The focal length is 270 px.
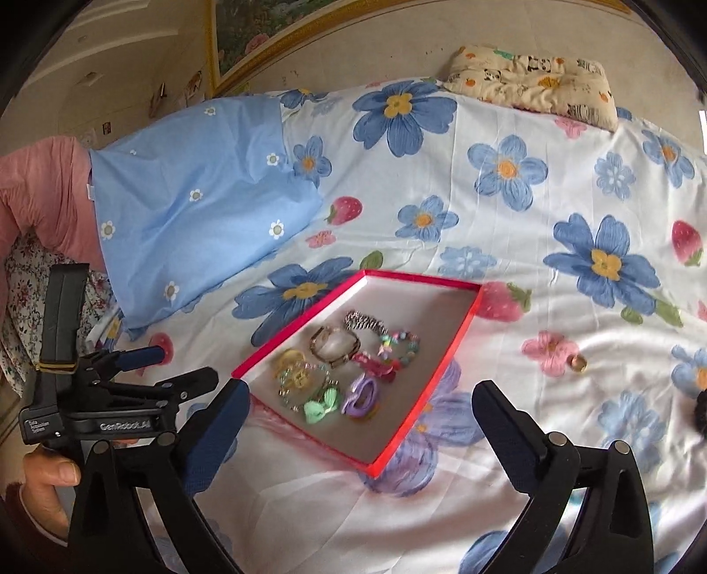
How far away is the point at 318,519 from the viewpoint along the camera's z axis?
158 mm

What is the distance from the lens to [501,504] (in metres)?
0.149

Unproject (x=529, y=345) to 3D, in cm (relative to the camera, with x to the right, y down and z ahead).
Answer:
(22.2, 5.6, 30.0)

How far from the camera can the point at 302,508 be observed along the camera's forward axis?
0.549 ft

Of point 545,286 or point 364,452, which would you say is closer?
point 364,452

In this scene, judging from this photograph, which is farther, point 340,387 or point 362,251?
point 362,251

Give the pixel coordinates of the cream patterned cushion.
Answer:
[535, 82]

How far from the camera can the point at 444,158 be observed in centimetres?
53.4

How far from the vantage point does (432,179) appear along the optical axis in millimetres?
574

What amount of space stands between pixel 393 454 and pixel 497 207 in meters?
0.539

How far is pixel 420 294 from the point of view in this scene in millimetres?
414

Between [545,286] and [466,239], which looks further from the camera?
[466,239]

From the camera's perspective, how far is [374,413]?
0.250 m

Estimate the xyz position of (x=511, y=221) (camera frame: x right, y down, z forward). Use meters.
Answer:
(0.336, -0.177, 0.510)

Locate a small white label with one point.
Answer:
[38, 431]

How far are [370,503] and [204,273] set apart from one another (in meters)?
0.588

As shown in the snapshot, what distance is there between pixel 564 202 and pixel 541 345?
0.369 metres

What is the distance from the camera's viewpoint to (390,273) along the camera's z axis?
44.9 cm

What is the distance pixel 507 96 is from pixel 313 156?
1.897ft
